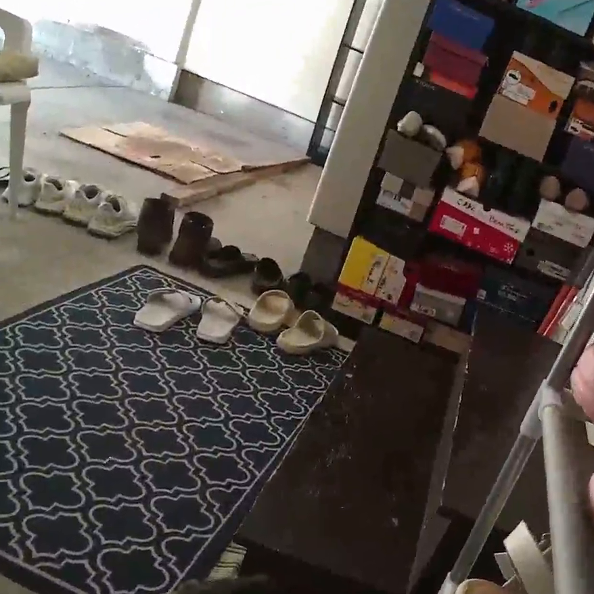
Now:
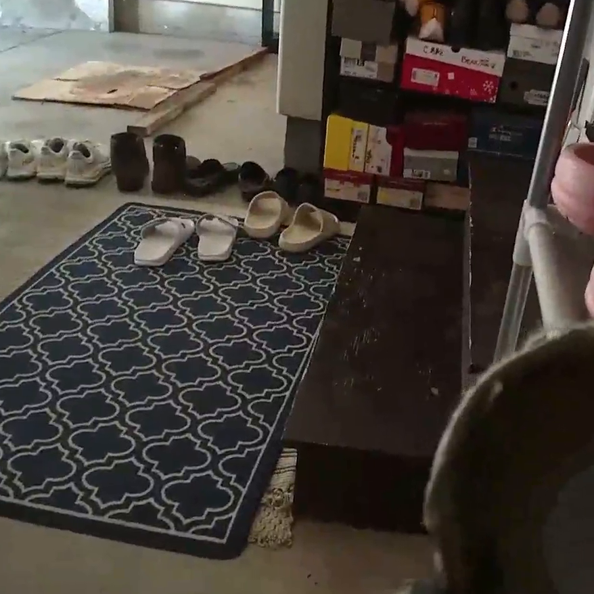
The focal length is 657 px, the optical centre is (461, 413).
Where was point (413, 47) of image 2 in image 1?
[448, 196]
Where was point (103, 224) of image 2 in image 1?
[113, 278]
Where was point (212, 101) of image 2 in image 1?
[247, 192]
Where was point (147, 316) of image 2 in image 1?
[131, 377]
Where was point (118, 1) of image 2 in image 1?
[183, 75]
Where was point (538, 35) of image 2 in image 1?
[563, 214]
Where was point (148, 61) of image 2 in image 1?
[196, 138]
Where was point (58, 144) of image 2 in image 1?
[92, 191]
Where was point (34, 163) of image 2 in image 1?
[63, 201]
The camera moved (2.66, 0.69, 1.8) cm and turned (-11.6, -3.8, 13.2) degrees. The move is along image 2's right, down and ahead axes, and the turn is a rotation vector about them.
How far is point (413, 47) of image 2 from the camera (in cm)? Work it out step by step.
Same point in image 1: (448, 196)
Lens distortion: too large to triangulate
Estimated depth ≈ 175.8 cm
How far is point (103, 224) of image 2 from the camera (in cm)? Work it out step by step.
Same point in image 1: (113, 278)
Lens distortion: too large to triangulate
Estimated depth ≈ 180.9 cm
